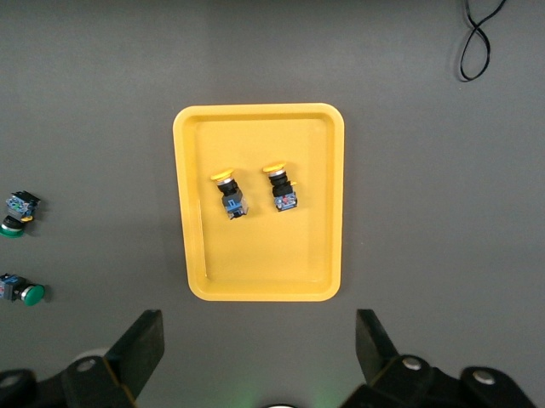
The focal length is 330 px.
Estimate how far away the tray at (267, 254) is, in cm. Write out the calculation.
Physical size ≈ 33.4 cm
Edges: (258, 104), (258, 300)
Size in pixels = 300 − 104 = 196 px
Depth = focal length × physical size ÷ size in pixels = 330 × 33.4 ÷ 196 = 56.2 cm
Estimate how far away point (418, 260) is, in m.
0.577
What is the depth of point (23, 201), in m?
0.562
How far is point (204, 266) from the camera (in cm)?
59.7
